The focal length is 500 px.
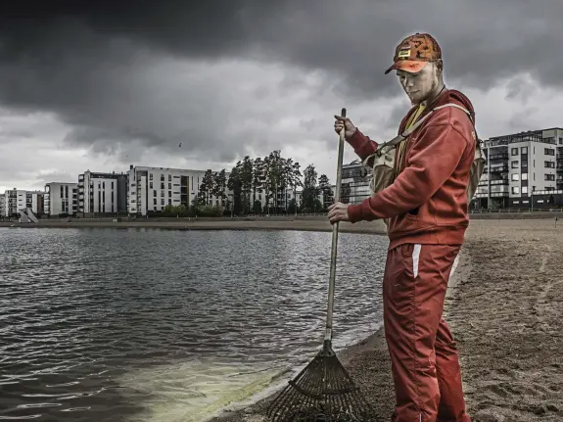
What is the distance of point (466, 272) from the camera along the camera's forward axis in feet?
55.7

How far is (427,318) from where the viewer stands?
11.0ft

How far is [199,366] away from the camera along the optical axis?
7614 millimetres

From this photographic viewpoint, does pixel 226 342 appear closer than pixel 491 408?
No

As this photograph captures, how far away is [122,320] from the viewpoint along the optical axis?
38.0ft

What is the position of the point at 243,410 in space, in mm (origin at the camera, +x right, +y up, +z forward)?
(-420, -2197, 5379)

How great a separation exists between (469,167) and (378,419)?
2446 mm

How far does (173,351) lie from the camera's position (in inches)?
341

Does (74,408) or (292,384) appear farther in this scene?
(74,408)

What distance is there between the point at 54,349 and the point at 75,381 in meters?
2.30

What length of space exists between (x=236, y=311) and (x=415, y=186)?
9875 millimetres

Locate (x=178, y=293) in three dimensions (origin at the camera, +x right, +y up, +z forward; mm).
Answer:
(-3357, -2688, 16022)

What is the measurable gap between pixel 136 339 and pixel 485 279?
10303 mm

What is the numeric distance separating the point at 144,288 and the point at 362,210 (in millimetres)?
15176

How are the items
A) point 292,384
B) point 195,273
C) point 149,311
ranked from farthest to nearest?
point 195,273
point 149,311
point 292,384

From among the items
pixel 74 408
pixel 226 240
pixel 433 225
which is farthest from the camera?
pixel 226 240

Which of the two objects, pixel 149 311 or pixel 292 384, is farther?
pixel 149 311

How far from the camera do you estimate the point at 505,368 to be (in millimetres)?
5848

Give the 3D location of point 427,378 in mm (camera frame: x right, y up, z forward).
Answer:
(1000, -1150, 3394)

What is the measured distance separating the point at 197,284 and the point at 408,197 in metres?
15.7

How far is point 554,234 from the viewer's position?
112 feet

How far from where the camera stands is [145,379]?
23.0ft

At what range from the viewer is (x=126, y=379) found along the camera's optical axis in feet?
23.0
